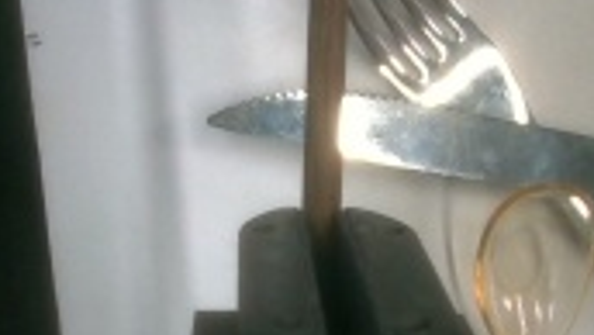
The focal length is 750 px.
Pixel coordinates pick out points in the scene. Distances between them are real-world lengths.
the spot at x=74, y=94 distance from the spot at x=67, y=126	0.3 inches
the spot at x=478, y=5 → the spot at x=264, y=74 length	2.1 inches
the spot at x=495, y=333 distance from viewpoint	6.9 inches
Distance (the spot at x=495, y=333, the spot at x=212, y=226)	2.8 inches
sensor-to-spot at x=264, y=74 distance	6.6 inches
the spot at x=212, y=226 camera depth	6.5 inches
the spot at x=74, y=94 depth value	6.3 inches
